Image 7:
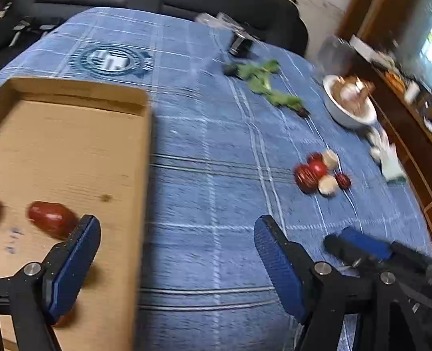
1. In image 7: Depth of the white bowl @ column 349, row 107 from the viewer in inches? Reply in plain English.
The range from the camera to the white bowl @ column 349, row 107 is 18.6in.
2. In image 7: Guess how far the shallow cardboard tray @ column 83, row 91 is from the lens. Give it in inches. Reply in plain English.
The shallow cardboard tray @ column 83, row 91 sits 10.4in from the camera.
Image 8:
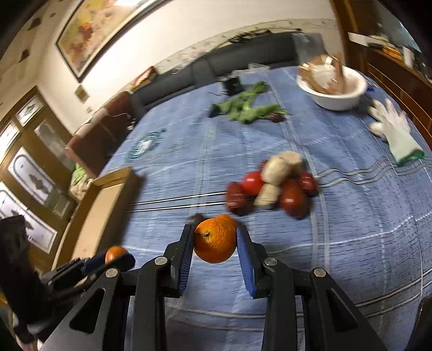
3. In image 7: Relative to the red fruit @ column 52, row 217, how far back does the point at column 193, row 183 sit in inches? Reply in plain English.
The range offset of the point at column 193, row 183 beyond the red fruit @ column 52, row 217 is 4.4in.
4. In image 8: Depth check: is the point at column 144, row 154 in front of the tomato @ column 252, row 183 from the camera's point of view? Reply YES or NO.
NO
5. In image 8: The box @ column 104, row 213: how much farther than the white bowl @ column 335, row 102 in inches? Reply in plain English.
The depth of the box @ column 104, row 213 exceeds that of the white bowl @ column 335, row 102 by 4.8in.
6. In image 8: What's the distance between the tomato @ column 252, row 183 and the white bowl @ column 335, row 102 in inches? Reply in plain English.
Measured in 3D, the distance from the tomato @ column 252, row 183 to the white bowl @ column 335, row 102 is 8.7in.
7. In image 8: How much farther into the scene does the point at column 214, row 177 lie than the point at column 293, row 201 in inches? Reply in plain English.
With the point at column 293, row 201 set to zero depth, the point at column 214, row 177 sits at 3.9in.
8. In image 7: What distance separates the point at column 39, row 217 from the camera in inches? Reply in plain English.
The camera sees the point at column 39, row 217 at a depth of 6.2in.
